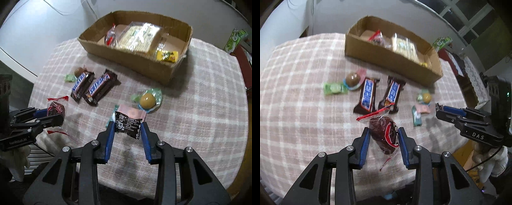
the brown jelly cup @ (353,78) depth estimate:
17.1 centimetres
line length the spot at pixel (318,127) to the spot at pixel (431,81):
28.2 centimetres
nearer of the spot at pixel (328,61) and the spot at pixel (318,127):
the spot at pixel (318,127)
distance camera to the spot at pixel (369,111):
17.1 centimetres
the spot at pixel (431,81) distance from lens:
23.8 centimetres
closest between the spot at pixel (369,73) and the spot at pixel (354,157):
the spot at pixel (354,157)
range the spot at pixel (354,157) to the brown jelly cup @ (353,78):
14.3 centimetres
